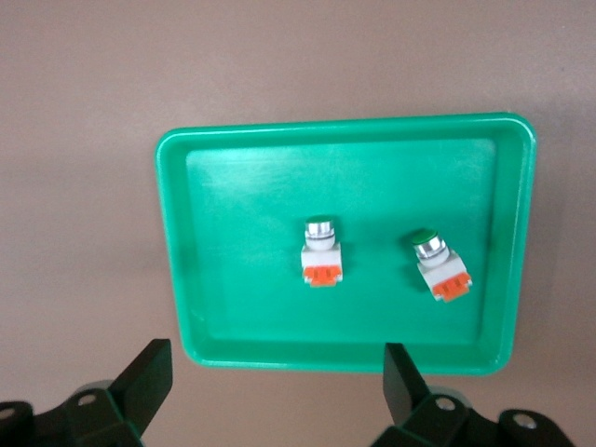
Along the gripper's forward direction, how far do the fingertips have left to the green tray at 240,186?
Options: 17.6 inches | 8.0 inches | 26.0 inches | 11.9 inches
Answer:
8.0 inches
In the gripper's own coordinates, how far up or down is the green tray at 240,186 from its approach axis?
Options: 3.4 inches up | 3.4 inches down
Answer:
3.4 inches up
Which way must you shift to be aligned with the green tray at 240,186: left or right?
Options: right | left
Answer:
left
